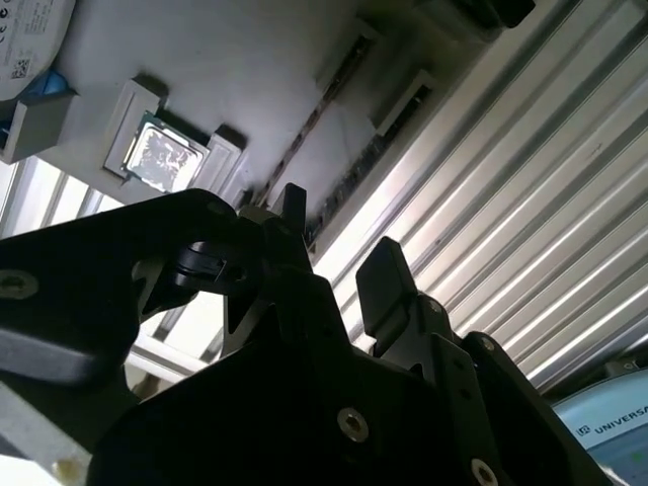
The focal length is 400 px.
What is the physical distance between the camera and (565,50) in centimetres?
20.3

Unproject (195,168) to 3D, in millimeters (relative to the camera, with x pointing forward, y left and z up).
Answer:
(216, 69, 40)

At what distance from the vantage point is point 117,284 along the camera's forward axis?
7.4 cm

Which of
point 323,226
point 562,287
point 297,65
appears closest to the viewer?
point 297,65

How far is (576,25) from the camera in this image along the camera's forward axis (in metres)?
0.198

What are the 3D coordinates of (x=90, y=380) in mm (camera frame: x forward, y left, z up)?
(63, 37, -22)

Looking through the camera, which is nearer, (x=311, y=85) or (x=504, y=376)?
(x=504, y=376)

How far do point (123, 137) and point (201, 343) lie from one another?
162 millimetres

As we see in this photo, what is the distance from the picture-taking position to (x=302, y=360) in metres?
0.077

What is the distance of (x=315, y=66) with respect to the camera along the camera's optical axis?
7.87 inches

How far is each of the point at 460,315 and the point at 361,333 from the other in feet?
0.235

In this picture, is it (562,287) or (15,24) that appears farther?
(562,287)

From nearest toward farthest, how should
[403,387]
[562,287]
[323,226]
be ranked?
1. [403,387]
2. [323,226]
3. [562,287]

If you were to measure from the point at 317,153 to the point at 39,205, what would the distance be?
17.8 cm

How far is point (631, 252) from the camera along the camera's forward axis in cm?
26.0

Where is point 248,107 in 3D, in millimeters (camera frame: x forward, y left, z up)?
(210, 39, 71)

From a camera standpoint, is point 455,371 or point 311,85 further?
point 311,85

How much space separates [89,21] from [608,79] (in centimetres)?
26.4

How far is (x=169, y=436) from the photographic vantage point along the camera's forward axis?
5.7 centimetres

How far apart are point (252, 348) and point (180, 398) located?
0.018 metres

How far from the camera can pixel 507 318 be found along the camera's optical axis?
288 millimetres

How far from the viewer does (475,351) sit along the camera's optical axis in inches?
4.28

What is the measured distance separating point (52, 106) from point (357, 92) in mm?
151
